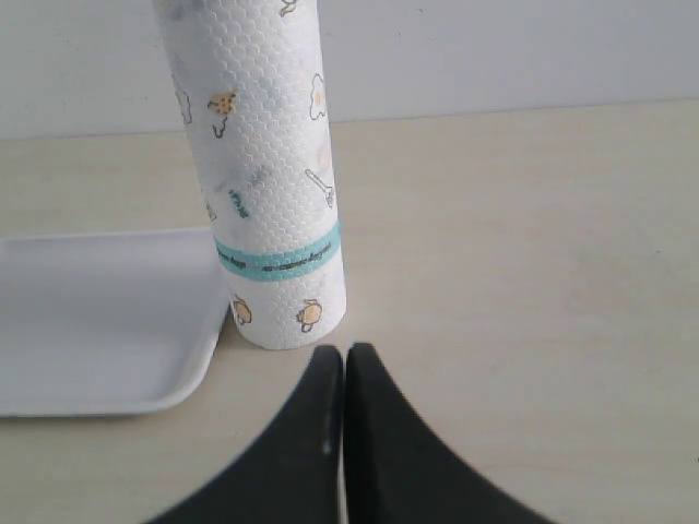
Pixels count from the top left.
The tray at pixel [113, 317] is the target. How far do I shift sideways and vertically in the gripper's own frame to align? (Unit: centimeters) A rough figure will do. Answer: 17 centimeters left, 12 centimeters down.
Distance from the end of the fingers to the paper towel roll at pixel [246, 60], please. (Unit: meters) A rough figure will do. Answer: 0.19 meters.
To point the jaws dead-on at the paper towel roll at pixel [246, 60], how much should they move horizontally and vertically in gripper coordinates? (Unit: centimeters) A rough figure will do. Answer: 5 centimeters left, 6 centimeters up.
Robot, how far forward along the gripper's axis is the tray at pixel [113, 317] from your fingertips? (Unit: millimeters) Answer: 261 millimeters.
